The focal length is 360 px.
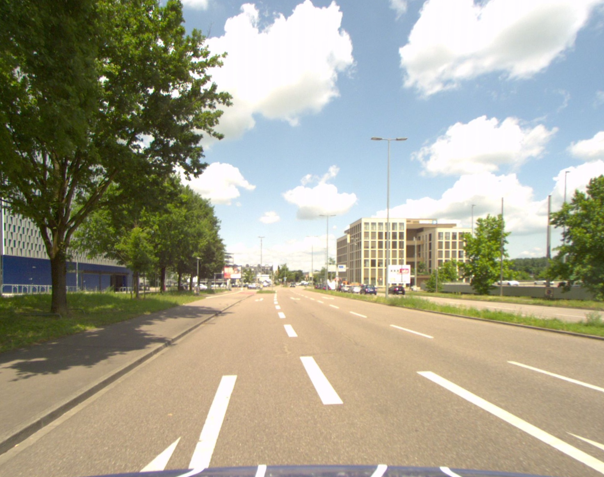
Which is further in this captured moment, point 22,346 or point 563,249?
point 563,249

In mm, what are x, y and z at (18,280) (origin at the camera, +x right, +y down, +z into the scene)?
(-29160, 4131, 33077)

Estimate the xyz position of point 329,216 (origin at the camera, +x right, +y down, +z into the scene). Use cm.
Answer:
(376, -311, 5776)

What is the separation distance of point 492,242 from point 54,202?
46.9 m

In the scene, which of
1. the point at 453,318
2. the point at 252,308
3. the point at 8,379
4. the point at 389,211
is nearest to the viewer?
the point at 8,379

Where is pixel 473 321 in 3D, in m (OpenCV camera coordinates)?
(6.40, 3.25, 14.08)

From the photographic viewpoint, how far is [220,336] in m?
11.2

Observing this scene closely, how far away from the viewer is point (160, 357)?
7867mm

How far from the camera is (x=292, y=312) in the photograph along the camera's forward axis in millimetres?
19627

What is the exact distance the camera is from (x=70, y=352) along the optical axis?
750 centimetres

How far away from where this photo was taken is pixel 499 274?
4535 cm

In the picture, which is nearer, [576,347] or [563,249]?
[576,347]

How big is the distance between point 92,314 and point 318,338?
11665 mm

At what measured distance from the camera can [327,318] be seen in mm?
16148

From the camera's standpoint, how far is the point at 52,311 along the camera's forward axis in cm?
1522

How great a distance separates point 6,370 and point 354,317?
13355 mm

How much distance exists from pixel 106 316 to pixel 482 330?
15084 mm

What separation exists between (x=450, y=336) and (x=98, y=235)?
34585mm

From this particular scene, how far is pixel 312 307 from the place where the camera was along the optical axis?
74.9ft

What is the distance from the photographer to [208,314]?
59.6 ft

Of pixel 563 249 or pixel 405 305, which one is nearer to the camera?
pixel 405 305

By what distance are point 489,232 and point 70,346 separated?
165 ft

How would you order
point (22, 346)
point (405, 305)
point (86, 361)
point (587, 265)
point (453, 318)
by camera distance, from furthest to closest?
point (587, 265) → point (405, 305) → point (453, 318) → point (22, 346) → point (86, 361)
